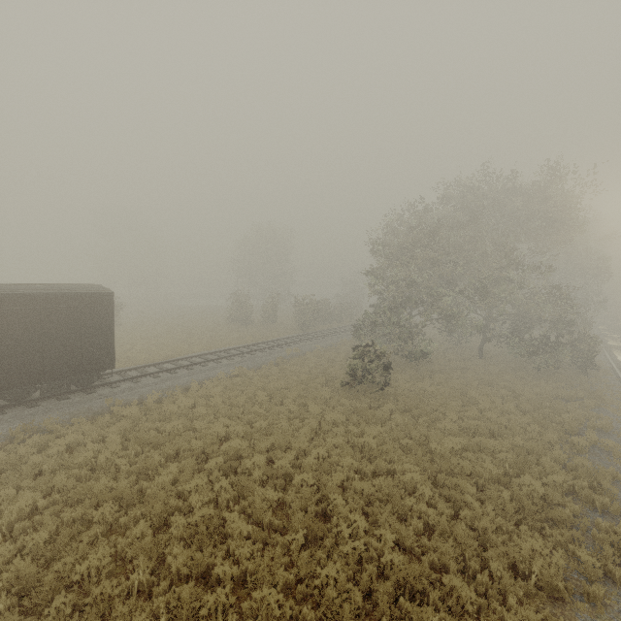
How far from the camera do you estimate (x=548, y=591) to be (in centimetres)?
674

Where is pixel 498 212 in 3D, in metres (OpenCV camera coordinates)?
(13.82, -7.25, 22.86)

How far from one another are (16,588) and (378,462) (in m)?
9.37

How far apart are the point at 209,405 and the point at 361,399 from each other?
7.60 meters

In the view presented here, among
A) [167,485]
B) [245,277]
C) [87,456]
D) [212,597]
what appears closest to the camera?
[212,597]

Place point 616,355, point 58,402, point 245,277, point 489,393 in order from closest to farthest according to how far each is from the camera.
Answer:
point 58,402, point 489,393, point 616,355, point 245,277

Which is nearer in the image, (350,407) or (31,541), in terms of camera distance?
(31,541)

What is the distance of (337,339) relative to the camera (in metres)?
31.1

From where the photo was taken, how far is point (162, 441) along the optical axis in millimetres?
11062

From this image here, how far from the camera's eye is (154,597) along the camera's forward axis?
6203mm

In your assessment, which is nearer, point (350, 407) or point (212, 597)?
point (212, 597)

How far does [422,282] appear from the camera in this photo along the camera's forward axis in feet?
71.7

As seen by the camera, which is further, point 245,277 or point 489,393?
point 245,277

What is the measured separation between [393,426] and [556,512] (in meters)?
6.09

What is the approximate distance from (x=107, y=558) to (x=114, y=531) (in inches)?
51.0

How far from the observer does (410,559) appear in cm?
748

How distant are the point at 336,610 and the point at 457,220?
21651 millimetres

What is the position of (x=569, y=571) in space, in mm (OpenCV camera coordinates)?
(6038, 6106, 7250)

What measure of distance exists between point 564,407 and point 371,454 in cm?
1166

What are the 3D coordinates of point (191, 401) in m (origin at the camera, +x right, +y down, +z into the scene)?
(-5.74, 4.38, 14.98)

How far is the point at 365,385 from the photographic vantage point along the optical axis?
58.3ft

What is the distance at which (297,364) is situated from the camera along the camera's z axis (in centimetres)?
2236
